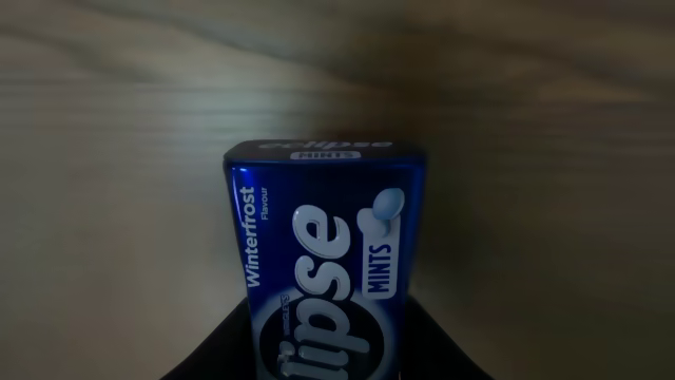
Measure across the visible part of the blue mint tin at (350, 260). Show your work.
Actual size ≈ 3.3 cm
Endpoints: (243, 260), (412, 260)
Apparent size = 412 - 243 = 169 px
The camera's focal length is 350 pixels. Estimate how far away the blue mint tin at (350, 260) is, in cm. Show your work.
Depth = focal length × actual size / apparent size = 350 × 3.3 / 169 = 6.8 cm
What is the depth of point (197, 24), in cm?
12.3
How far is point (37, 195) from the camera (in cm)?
13.8
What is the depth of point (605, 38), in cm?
12.3
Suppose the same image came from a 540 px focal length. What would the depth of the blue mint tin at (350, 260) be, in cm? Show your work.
Depth = focal length × actual size / apparent size = 540 × 3.3 / 169 = 10.5 cm
